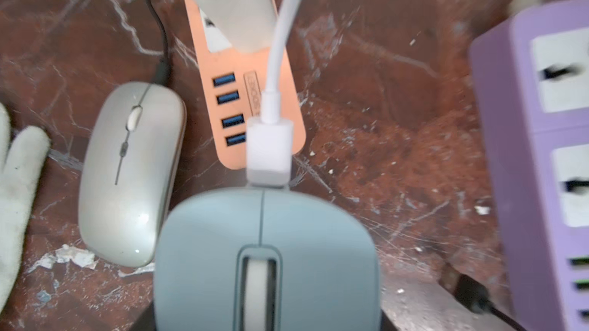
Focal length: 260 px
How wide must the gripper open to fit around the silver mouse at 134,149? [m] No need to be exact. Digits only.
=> 0.06
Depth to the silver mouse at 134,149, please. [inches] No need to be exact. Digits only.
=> 6
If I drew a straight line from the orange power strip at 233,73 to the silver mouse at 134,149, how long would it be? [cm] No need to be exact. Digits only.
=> 7
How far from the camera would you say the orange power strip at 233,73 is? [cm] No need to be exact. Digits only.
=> 14
